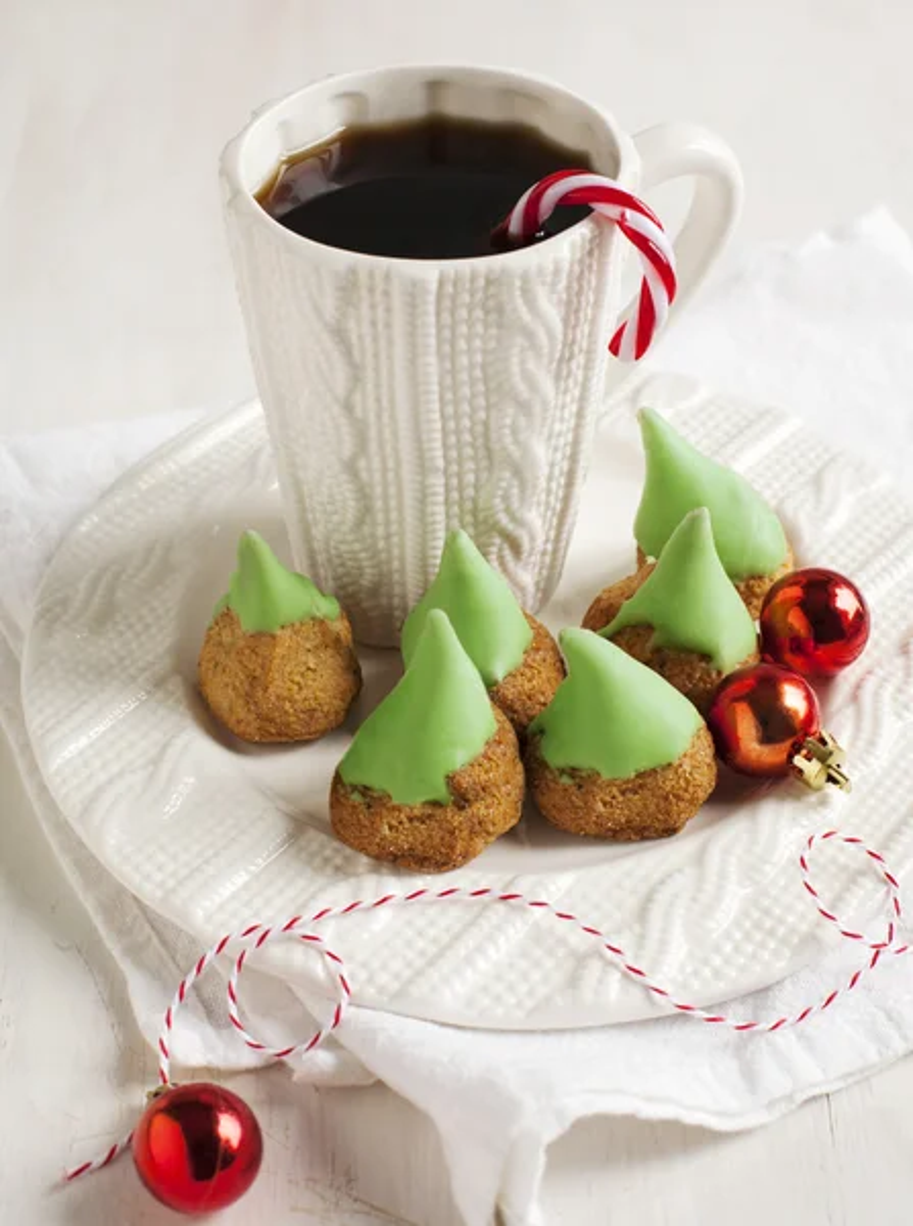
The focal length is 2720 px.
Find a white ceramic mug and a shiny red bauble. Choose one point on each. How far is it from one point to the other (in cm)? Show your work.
White ceramic mug: pixel (446, 346), depth ≈ 57.0 cm
Shiny red bauble: pixel (197, 1147), depth ≈ 52.8 cm
Gap in the image plane ≈ 16.7 cm
Depth gap = 57.0 - 52.8 = 4.2 cm
Distance = √(gap in the image plane² + depth gap²) = √(16.7² + 4.2²) = 17.2 cm
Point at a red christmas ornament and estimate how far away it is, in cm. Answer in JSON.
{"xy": [775, 728], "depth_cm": 58.1}
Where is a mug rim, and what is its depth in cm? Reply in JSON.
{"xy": [411, 264], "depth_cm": 55.6}
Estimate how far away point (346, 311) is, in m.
0.566
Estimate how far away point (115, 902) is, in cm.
58.4
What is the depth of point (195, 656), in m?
0.628
